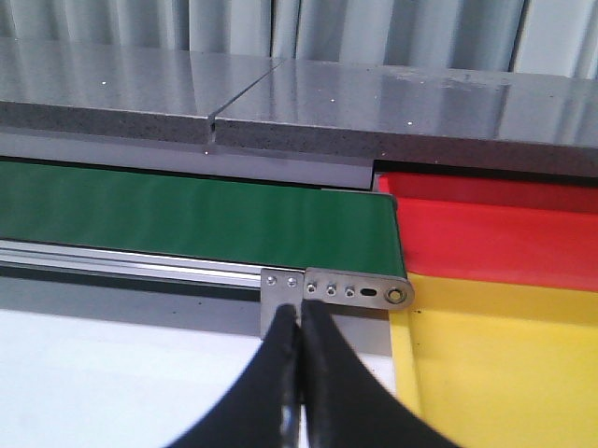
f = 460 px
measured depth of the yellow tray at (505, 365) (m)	0.353
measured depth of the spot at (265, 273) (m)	0.345
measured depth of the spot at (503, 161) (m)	0.582
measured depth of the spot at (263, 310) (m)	0.358
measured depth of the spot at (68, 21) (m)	1.245
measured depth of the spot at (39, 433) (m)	0.291
